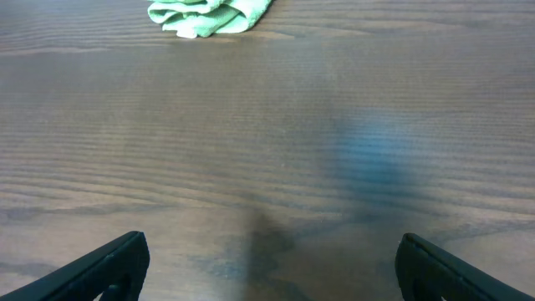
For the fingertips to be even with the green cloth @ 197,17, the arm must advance 0.247 m.
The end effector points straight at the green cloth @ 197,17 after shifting 0.075 m to the left and 0.073 m up.
